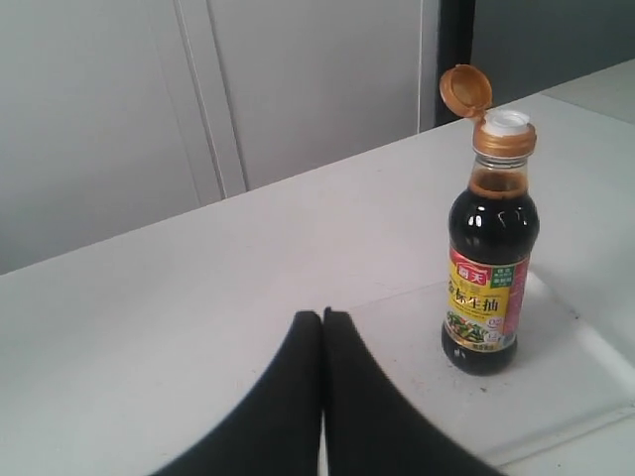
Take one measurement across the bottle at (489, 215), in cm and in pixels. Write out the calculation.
Real span ~ 24.8 cm
Edge pixels: (489, 81), (491, 373)
Apparent span = sqrt((491 - 489)**2 + (373 - 81)**2) = 292 px
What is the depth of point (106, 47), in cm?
94.7
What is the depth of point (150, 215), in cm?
114.2
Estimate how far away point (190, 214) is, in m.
0.728
